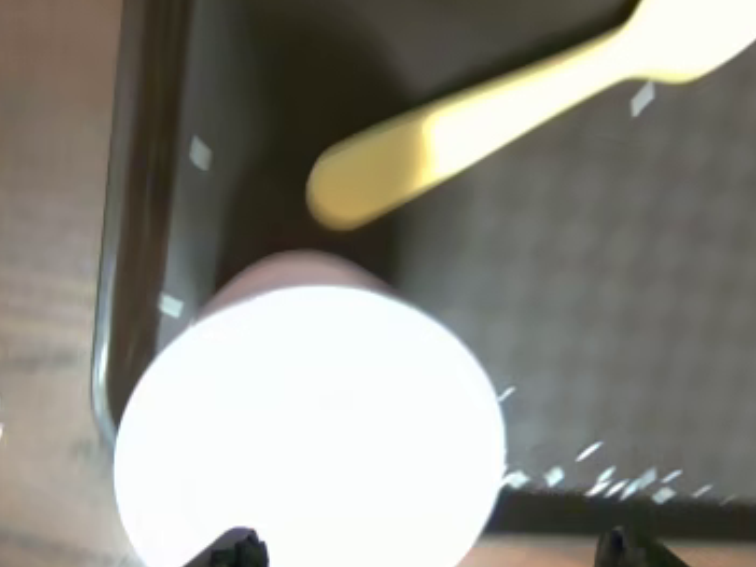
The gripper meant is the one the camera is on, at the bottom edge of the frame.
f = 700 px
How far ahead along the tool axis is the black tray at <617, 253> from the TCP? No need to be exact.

About 15cm.

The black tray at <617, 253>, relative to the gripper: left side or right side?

Right.

